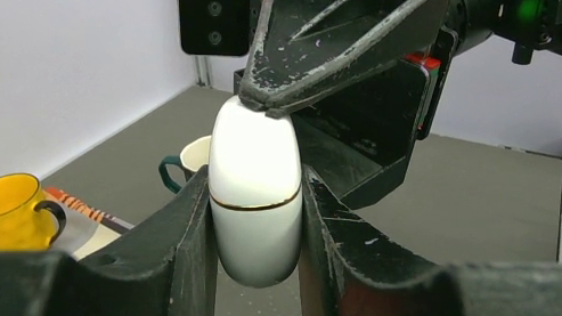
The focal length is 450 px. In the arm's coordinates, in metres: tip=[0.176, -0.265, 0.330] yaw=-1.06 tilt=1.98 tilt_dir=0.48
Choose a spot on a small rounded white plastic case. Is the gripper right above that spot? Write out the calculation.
Small rounded white plastic case: at (255, 201)
Where the gripper would land: (258, 176)
Error right in the picture ≈ 0.001 m
Error up in the picture ≈ -0.039 m
Picture right, in the arm's axes = (cos(yaw), sin(yaw)) = (cos(-1.06), sin(-1.06)) = (0.489, -0.872)
Picture up, in the arm's axes = (-sin(yaw), cos(yaw)) = (0.872, 0.489)
Move = error right * picture right + error up * picture up = 0.001 * (0.489, -0.872) + (-0.039) * (0.872, 0.489) = (-0.034, -0.020) m
Goal = tip + move = (0.176, -0.265) + (-0.034, -0.020) = (0.142, -0.285) m
Length of the move = sqrt((-0.034)^2 + (-0.020)^2) = 0.039 m
Lined up (within 0.02 m)? 0.039 >= 0.02, so no
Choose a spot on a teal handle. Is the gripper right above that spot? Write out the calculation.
Teal handle: at (170, 161)
Where the gripper would land: (258, 176)
Error right in the picture ≈ -0.138 m
Error up in the picture ≈ 0.351 m
Picture right, in the arm's axes = (cos(yaw), sin(yaw)) = (cos(-1.06), sin(-1.06)) = (0.489, -0.872)
Picture up, in the arm's axes = (-sin(yaw), cos(yaw)) = (0.872, 0.489)
Move = error right * picture right + error up * picture up = -0.138 * (0.489, -0.872) + 0.351 * (0.872, 0.489) = (0.239, 0.292) m
Goal = tip + move = (0.176, -0.265) + (0.239, 0.292) = (0.415, 0.027) m
Length of the move = sqrt(0.239^2 + 0.292^2) = 0.377 m
Lined up (within 0.02 m)? 0.377 >= 0.02, so no
